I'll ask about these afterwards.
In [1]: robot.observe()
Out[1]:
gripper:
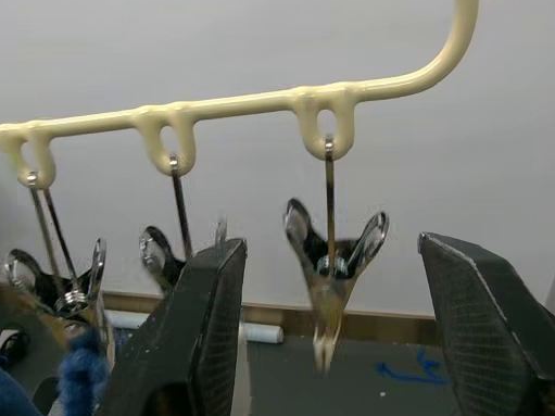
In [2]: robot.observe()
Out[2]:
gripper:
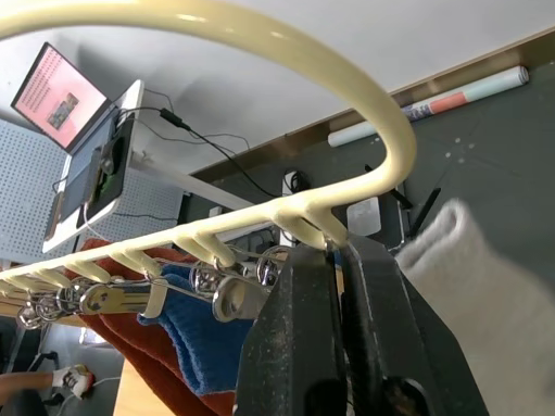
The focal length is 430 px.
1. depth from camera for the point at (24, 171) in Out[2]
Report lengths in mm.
1520 mm
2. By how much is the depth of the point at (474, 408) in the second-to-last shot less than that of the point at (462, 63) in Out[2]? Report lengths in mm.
910 mm
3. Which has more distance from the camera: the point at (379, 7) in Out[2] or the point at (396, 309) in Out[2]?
The point at (379, 7) in Out[2]
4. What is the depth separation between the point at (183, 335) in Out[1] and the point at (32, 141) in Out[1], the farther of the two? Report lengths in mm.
117 mm
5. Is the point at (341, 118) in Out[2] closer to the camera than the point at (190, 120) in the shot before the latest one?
No
